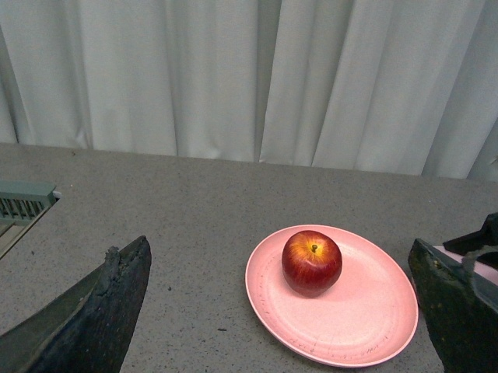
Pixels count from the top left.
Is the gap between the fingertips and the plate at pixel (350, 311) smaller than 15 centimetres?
No
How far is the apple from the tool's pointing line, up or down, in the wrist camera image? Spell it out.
Down: twenty centimetres
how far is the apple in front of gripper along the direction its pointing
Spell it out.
Twenty-one centimetres
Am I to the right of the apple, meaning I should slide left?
No
